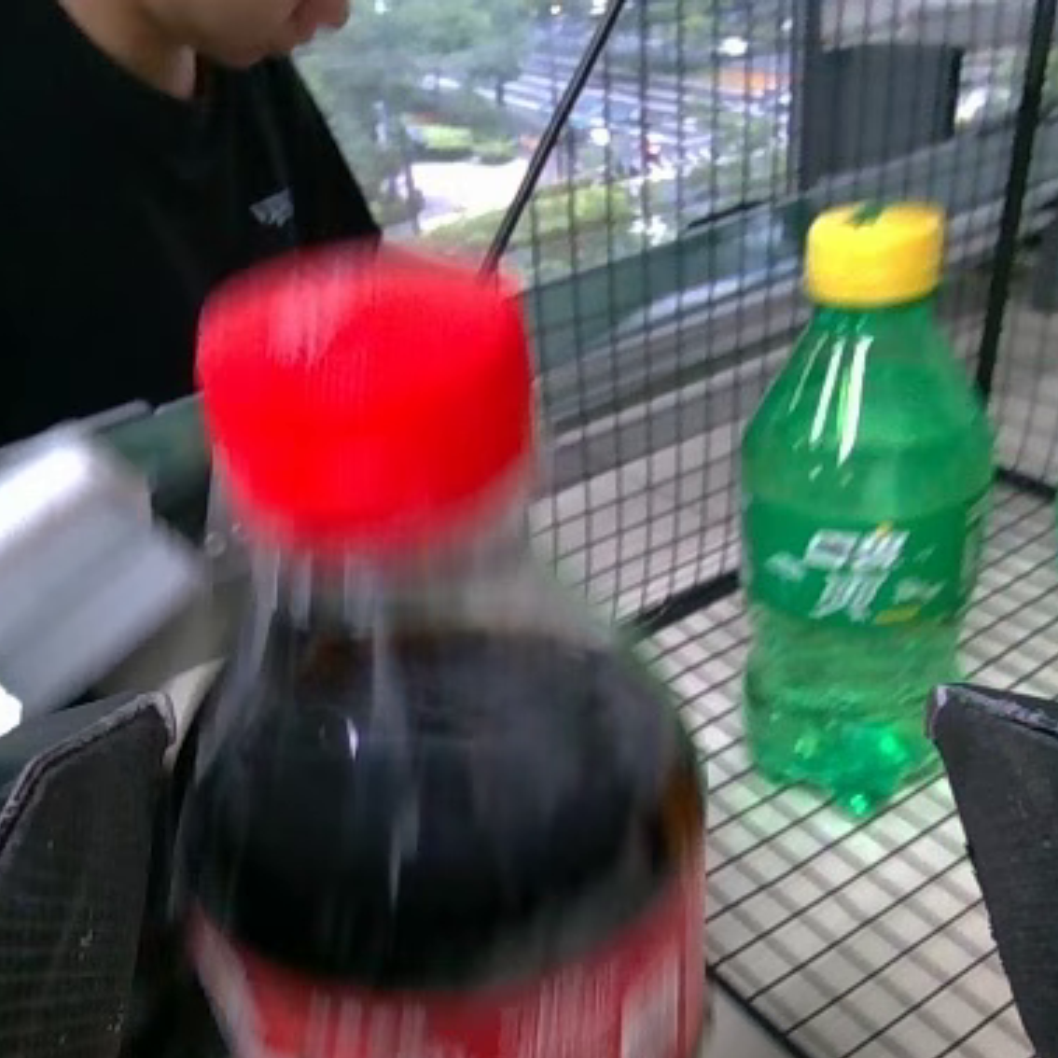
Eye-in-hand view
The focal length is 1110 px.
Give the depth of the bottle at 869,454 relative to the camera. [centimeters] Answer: 25.5 centimeters
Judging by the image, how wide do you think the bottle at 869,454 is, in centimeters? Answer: 5.6 centimeters
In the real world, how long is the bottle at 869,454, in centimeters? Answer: 16.1 centimeters
